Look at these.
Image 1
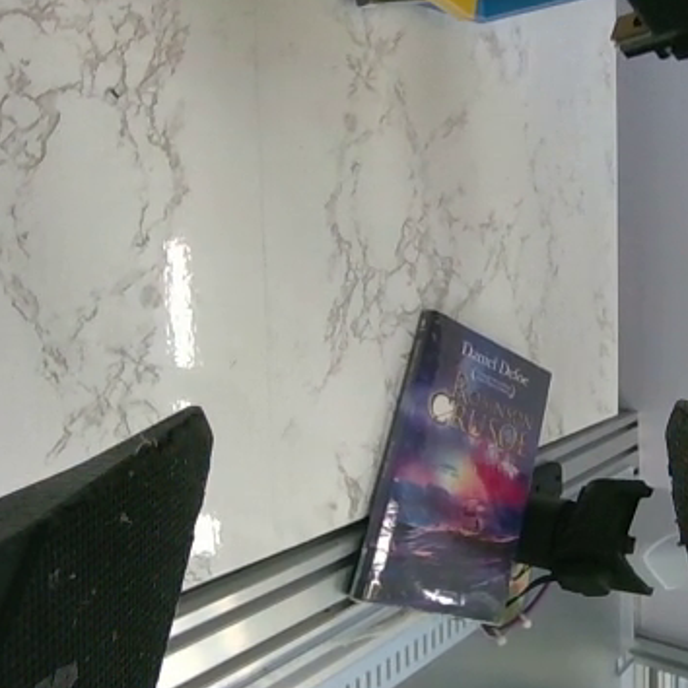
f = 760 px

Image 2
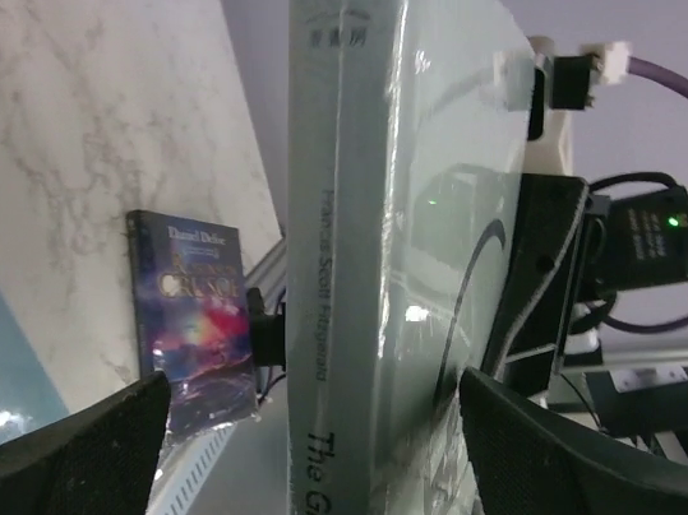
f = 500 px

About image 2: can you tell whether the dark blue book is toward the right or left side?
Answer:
left
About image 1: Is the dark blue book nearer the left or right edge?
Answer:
right
